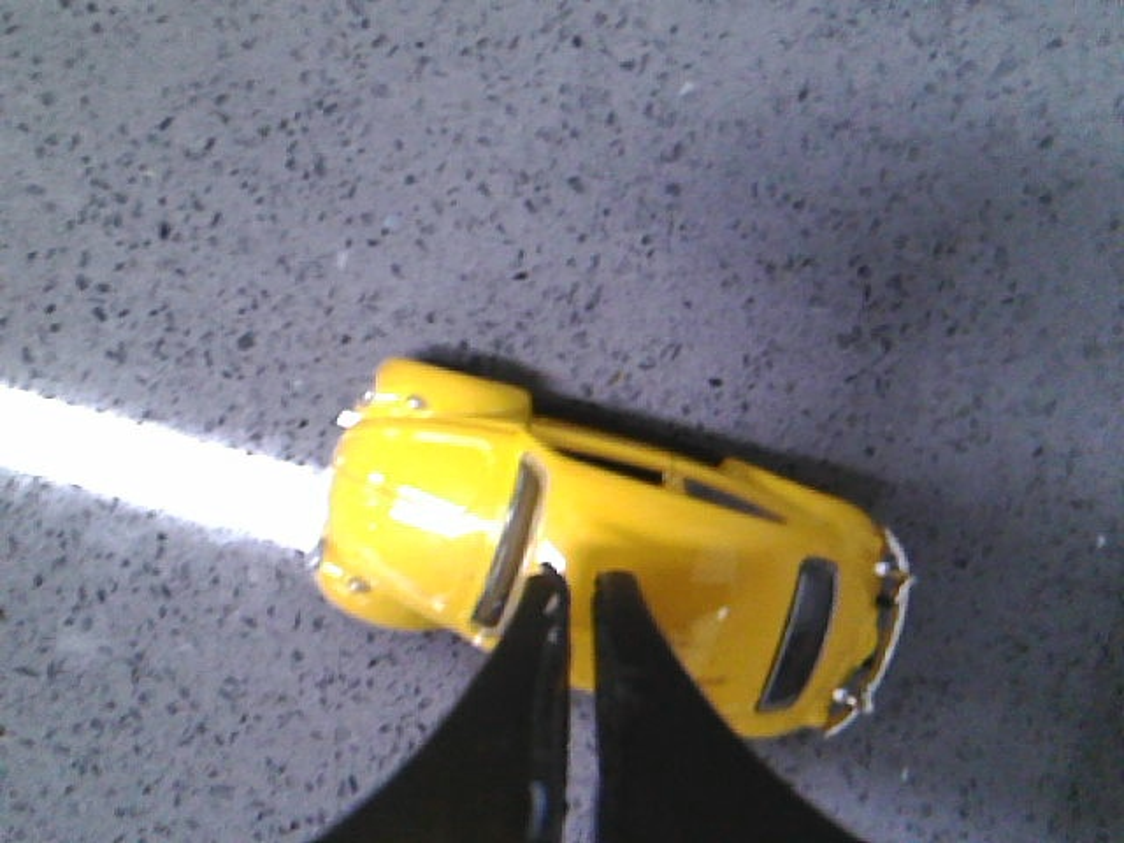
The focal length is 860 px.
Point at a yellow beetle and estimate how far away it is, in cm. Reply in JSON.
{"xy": [775, 587], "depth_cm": 13.8}
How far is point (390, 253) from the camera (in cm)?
17.2
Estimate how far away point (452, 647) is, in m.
0.174
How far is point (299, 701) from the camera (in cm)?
17.4
